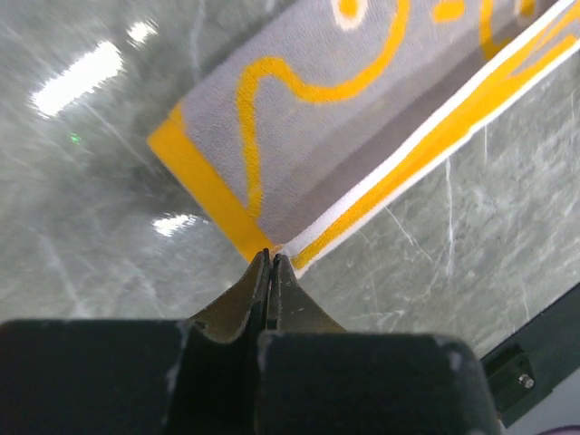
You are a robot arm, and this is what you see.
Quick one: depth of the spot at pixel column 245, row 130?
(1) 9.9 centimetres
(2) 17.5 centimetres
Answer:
(2) 17.5 centimetres
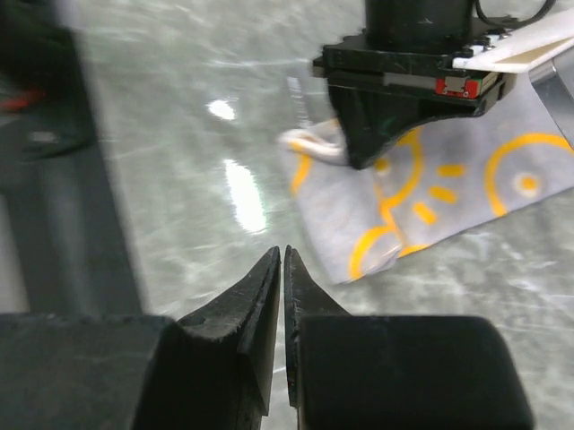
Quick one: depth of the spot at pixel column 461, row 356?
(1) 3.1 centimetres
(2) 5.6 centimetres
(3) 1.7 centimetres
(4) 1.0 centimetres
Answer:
(1) 3.1 centimetres
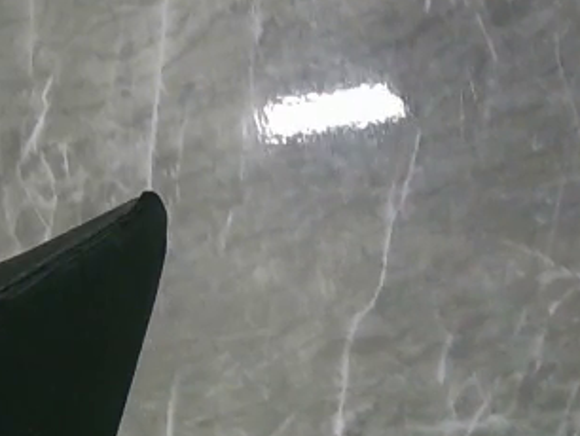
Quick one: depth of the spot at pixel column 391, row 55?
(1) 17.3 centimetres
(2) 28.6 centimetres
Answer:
(2) 28.6 centimetres
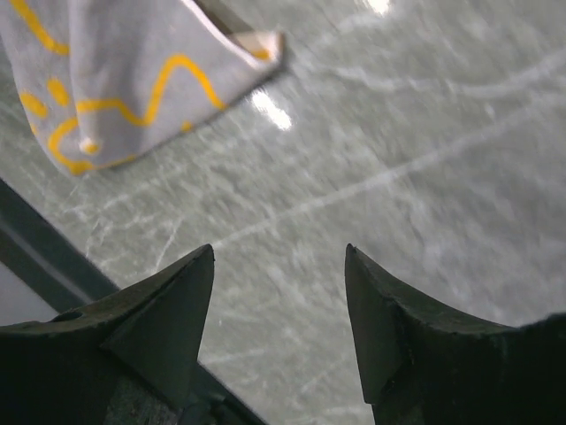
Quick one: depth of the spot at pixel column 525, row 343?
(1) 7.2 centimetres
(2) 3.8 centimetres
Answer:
(2) 3.8 centimetres
